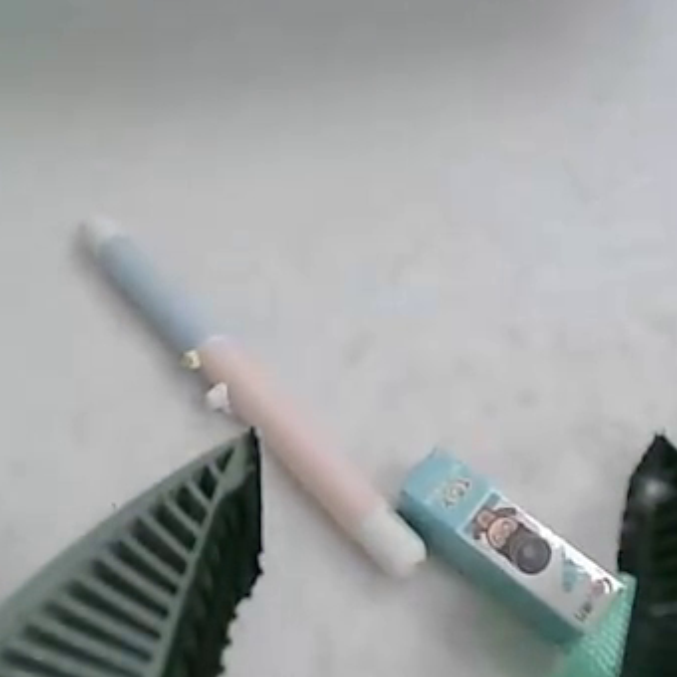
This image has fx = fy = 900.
For a two-finger grasp, how wide is the eraser (cm)? Answer: 2 cm.
How much length does the eraser have (cm)? Answer: 5 cm.
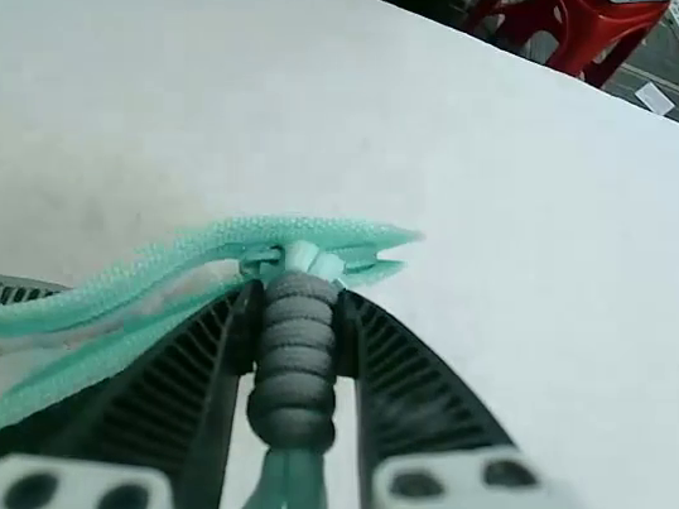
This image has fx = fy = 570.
How much length does the dark grey ribbed grip have (cm)? Answer: 4 cm.
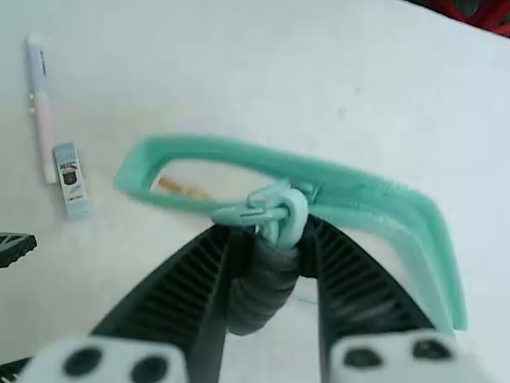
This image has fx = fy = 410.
How much length does the small blue-and-white eraser have (cm)? Answer: 6 cm.
